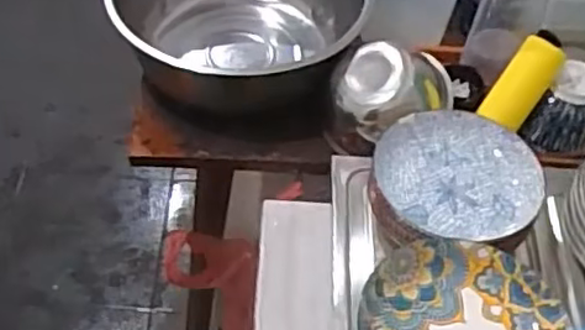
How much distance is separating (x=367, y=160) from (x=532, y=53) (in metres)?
0.261

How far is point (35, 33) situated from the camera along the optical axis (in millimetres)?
2296

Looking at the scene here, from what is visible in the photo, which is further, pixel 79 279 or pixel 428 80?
pixel 79 279

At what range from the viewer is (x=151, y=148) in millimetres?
1069

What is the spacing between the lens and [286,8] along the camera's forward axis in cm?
125.4

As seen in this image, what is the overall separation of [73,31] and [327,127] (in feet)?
4.860

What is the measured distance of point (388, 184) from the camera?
3.025 feet

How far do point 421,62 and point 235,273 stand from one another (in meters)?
0.460

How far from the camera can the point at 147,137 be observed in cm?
107.3

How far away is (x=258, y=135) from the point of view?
3.578 ft

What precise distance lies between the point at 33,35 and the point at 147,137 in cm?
140.0

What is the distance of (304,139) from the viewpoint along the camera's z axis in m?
1.076

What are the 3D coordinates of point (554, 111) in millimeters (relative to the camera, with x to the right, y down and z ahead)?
(359, -72, 1057)

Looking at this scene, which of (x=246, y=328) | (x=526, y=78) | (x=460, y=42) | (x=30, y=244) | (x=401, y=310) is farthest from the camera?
(x=30, y=244)

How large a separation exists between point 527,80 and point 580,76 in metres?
0.078

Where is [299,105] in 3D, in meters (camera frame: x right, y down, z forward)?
(0.009, -0.085, 1.096)

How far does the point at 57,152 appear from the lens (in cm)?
199.3

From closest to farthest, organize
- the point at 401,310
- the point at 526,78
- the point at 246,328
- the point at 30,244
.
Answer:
the point at 401,310
the point at 526,78
the point at 246,328
the point at 30,244

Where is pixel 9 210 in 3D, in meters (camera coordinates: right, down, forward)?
(-0.721, 0.116, 1.889)

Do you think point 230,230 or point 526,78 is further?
point 230,230

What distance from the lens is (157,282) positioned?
5.698 feet

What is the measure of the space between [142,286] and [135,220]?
0.190 metres

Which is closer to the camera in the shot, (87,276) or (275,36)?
(275,36)
